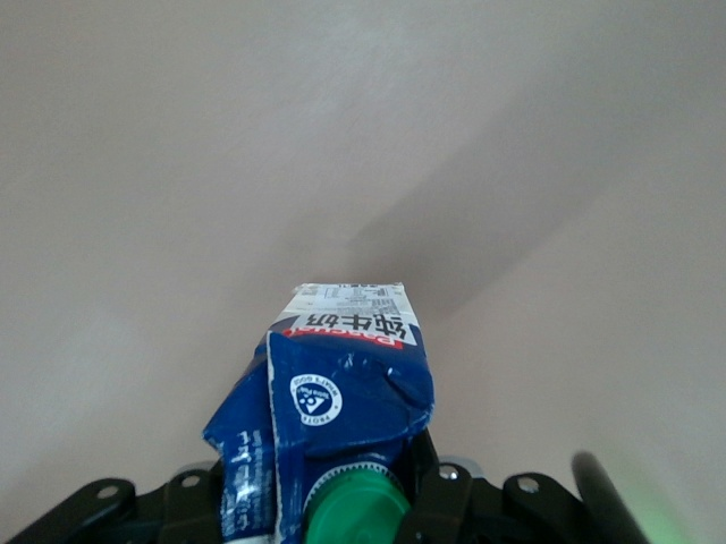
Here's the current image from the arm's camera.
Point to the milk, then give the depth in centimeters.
(335,390), 14.0 centimeters
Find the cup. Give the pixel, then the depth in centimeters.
not visible
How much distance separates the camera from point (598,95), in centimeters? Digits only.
33.5
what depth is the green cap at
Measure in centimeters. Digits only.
12.2
